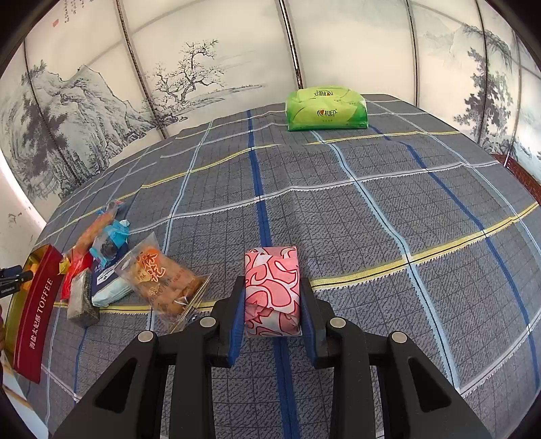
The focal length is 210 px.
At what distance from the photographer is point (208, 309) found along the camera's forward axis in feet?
0.457

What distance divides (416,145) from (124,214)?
459 mm

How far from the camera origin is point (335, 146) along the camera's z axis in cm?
26.5

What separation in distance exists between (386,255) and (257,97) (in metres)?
0.632

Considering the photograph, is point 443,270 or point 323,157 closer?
point 443,270

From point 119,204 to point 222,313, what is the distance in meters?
0.308

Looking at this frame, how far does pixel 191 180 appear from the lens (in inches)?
11.01

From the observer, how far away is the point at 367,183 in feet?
0.652

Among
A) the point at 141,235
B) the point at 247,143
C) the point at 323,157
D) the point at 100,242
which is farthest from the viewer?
the point at 247,143

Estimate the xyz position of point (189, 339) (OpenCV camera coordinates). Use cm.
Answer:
(-3.0, 4.1, 6.5)

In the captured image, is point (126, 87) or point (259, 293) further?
point (126, 87)

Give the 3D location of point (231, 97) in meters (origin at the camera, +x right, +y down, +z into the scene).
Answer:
(-0.127, -0.424, 0.562)

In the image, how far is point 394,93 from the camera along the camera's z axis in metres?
0.558

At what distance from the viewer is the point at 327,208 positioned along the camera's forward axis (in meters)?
0.185

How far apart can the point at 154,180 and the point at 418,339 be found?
404mm

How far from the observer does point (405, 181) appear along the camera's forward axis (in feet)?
0.623

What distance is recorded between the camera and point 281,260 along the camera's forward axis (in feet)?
0.369

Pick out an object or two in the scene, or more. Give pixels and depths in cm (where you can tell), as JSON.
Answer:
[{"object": "green tissue pack", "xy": [326, 108], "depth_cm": 28.2}, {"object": "pink-and-white wrapped packet", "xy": [272, 290], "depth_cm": 10.1}, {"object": "grey-green bar", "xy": [81, 297]}, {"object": "blue-wrapped sweet", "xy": [110, 241], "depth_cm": 17.1}, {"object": "pale blue packet", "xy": [112, 287], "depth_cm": 15.2}]
